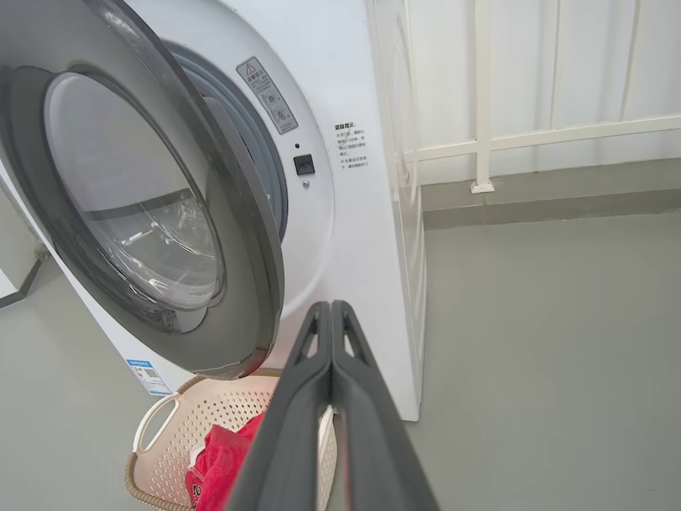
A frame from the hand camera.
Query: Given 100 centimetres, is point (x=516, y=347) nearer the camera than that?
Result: yes
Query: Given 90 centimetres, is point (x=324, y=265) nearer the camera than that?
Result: yes
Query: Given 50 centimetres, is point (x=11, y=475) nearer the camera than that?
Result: no
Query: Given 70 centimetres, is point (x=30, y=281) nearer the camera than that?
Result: no
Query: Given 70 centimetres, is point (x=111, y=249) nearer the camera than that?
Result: yes
